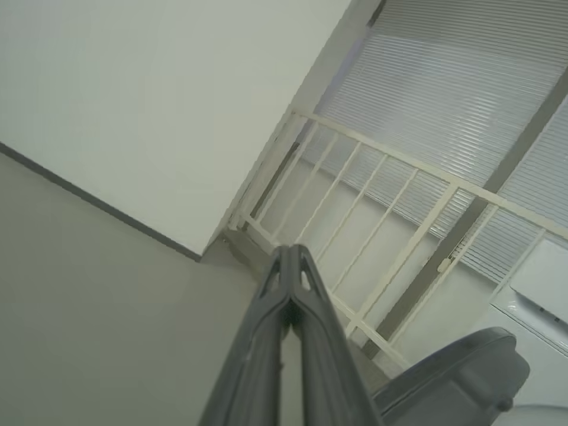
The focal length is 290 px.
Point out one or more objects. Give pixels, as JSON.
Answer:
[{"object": "cream barred railing", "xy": [384, 154]}, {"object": "dark skirting strip", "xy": [147, 228]}, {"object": "white wall", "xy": [118, 89]}]

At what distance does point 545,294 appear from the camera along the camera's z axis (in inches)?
15.23

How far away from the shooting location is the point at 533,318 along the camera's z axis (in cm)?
39.0

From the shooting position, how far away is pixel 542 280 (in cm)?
39.4

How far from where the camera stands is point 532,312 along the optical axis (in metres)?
0.39
